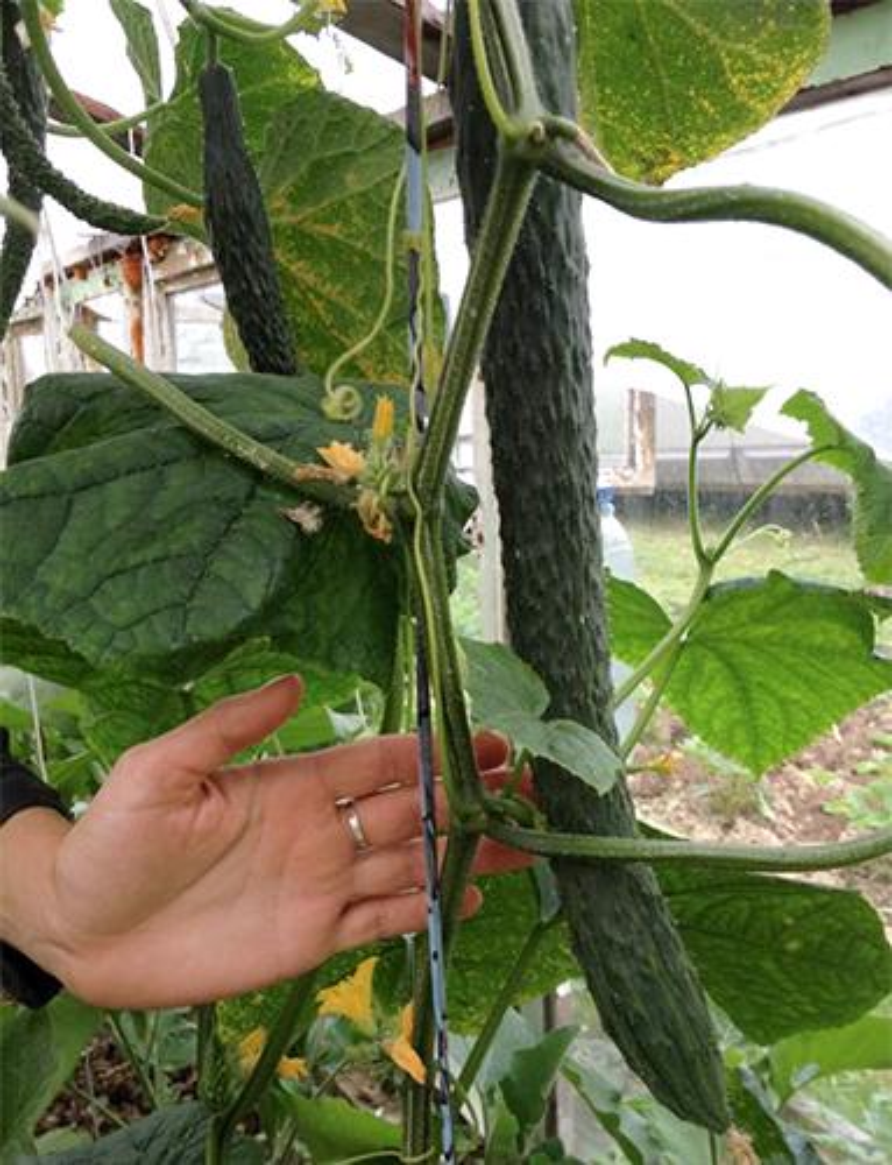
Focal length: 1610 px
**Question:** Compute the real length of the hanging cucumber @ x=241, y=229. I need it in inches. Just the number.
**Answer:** 4.9

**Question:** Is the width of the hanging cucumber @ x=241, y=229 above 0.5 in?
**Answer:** yes

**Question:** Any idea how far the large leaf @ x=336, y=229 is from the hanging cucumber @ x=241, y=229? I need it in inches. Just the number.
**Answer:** 5.4

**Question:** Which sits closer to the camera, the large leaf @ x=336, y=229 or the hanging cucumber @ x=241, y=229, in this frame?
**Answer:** hanging cucumber

